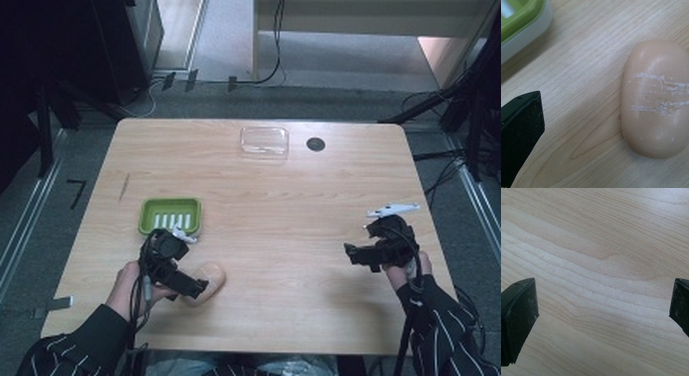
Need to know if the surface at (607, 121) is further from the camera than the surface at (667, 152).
yes

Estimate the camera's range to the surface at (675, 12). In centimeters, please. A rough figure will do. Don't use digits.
fifteen centimetres

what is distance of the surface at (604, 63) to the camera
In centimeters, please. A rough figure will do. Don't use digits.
fifteen centimetres

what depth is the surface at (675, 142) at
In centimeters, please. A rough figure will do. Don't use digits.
twelve centimetres

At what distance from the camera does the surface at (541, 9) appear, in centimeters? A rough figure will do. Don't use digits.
twelve centimetres

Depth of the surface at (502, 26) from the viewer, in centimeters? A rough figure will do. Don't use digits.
eleven centimetres

